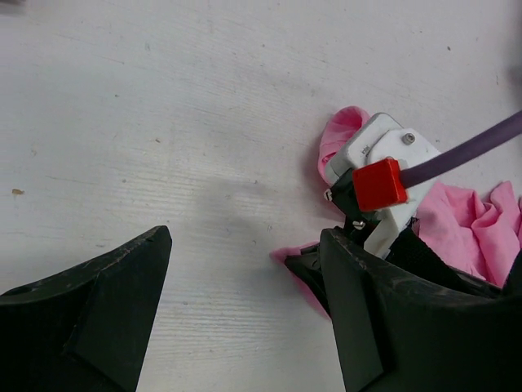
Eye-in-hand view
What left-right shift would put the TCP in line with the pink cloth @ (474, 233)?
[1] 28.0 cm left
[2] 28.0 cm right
2
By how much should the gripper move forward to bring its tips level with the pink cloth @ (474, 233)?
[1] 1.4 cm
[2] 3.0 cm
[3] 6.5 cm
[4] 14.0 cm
4
